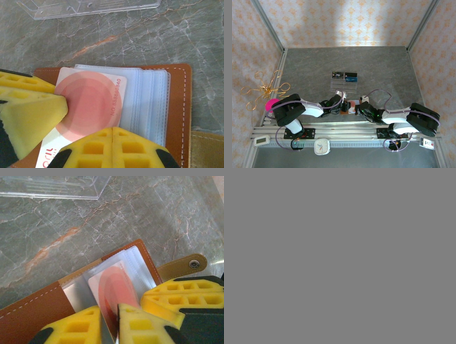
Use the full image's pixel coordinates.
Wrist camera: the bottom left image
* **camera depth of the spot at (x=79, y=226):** 121 mm.
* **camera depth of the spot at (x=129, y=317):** 71 mm.
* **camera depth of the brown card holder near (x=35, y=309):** 84 mm.
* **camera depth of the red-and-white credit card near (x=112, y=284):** 104 mm.
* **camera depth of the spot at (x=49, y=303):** 89 mm.
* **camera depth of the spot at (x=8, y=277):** 85 mm.
